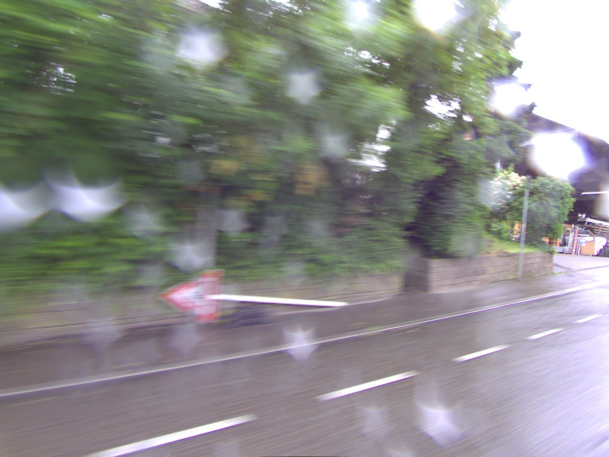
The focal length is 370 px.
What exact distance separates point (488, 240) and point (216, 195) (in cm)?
960

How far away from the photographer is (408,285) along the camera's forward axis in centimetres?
944

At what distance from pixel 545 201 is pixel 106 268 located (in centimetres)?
1337

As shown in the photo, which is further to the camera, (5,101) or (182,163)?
(182,163)

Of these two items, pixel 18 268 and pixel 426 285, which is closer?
pixel 18 268

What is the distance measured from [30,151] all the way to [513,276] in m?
12.5

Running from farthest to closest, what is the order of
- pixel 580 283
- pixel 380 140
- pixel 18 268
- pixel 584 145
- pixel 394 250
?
1. pixel 584 145
2. pixel 580 283
3. pixel 394 250
4. pixel 380 140
5. pixel 18 268

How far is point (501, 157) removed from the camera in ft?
33.1

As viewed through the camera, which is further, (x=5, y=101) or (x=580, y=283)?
(x=580, y=283)

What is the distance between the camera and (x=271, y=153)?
5421 mm

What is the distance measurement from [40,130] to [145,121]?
3.63 feet

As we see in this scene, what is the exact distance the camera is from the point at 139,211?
5375 mm

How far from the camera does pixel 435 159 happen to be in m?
9.07

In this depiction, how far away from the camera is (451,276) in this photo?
32.3ft

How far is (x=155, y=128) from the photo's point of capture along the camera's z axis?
494cm

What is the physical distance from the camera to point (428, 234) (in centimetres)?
952

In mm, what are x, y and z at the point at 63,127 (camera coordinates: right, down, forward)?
(-2880, -1168, 4507)

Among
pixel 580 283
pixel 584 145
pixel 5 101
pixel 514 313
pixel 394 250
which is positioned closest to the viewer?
pixel 5 101

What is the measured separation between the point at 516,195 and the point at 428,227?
628 centimetres

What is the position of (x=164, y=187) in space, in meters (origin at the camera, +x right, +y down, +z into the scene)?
(-1.98, -0.56, 5.32)

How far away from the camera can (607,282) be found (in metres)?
12.0

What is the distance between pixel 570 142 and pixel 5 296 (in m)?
34.6

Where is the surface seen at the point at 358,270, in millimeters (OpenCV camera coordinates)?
(1113, 837, 7738)
